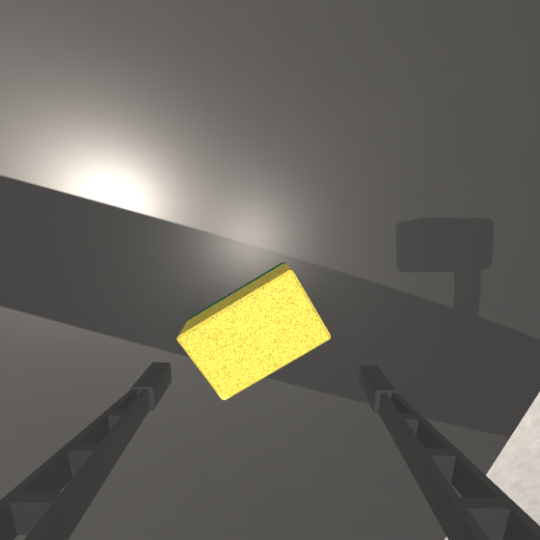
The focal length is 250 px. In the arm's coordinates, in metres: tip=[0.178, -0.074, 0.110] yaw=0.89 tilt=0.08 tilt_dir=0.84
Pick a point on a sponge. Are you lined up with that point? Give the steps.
Sponge: pixel (253, 332)
Spot straight below the gripper: (262, 343)
Offset right in the image: about -0.006 m
Offset up in the image: about 0.008 m
Image right, in the arm's axes = (cos(yaw), sin(yaw)) = (cos(0.89), sin(0.89)) = (0.629, 0.777)
Image up, in the arm's axes = (-sin(yaw), cos(yaw)) = (-0.777, 0.629)
Move = offset right * image right + offset up * image up = -0.006 * (0.629, 0.777) + 0.008 * (-0.777, 0.629) = (-0.010, 0.000) m
Target = tip + move = (0.178, -0.074) + (-0.010, 0.000) = (0.168, -0.074) m
Length of the move = sqrt((-0.010)^2 + 0.000^2) = 0.010 m
Lined up (within 0.02 m)? 0.010 < 0.02, so yes
